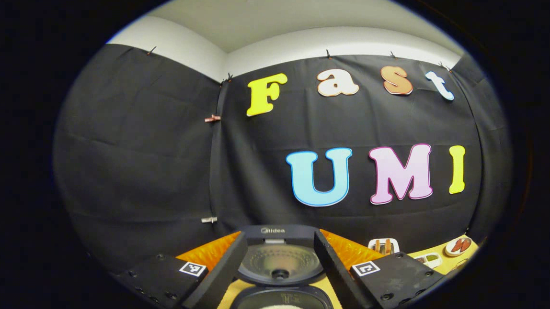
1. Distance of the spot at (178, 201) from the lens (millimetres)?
683 millimetres or so.
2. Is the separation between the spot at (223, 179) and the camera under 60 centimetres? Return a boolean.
false
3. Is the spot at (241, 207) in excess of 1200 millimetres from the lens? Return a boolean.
false
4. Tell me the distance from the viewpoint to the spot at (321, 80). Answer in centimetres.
Estimated at 81.8 centimetres.
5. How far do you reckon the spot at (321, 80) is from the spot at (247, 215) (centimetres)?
About 104.9 centimetres.
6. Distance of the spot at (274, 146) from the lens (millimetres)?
About 888 millimetres from the camera.
